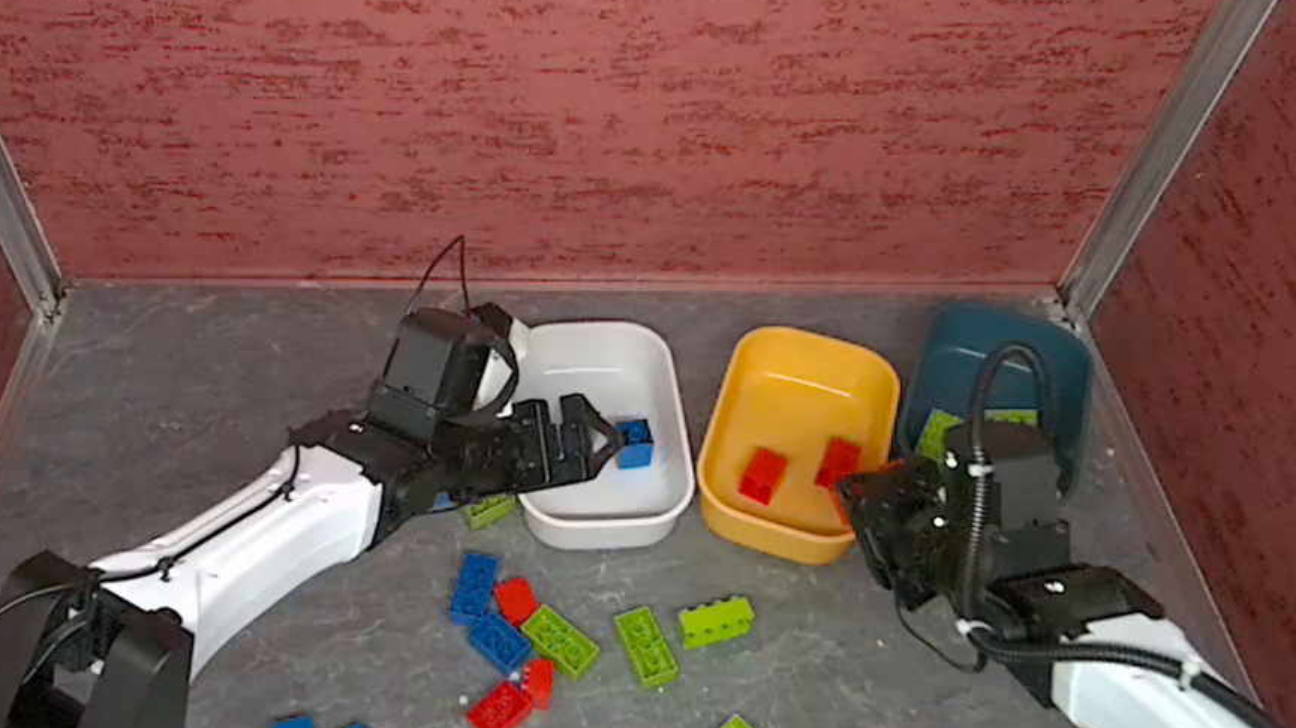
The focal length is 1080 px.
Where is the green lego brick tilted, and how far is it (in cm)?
(556, 635), 94.5 cm
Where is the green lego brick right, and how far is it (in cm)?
(731, 617), 95.5 cm
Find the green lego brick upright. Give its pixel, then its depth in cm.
(642, 634), 95.4 cm
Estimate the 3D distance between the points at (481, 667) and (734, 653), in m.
0.224
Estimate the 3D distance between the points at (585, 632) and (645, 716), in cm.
8.8
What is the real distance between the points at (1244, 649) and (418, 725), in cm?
76.7
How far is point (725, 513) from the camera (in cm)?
97.9
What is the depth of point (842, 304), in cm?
123.4
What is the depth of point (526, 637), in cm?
94.1
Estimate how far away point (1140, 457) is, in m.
1.167
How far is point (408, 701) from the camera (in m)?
0.928
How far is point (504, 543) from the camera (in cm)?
103.0
